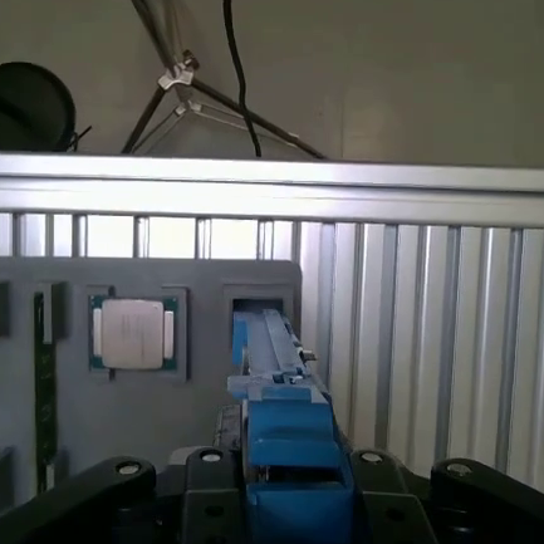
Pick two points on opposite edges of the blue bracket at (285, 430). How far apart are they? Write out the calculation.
Actual size ~ 2.0 cm
Opposite edges: (246, 437), (335, 422)
Size in pixels = sqrt((335 - 246)**2 + (437 - 422)**2) = 90 px
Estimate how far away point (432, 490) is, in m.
0.105
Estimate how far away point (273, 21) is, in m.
1.102
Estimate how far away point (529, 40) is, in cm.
110.7
